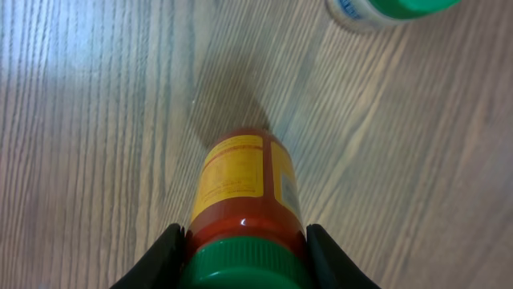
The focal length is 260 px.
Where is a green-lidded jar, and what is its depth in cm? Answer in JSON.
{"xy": [241, 262], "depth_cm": 6.7}
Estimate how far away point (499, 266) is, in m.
0.31
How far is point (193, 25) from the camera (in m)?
0.21
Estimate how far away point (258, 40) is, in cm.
22.2
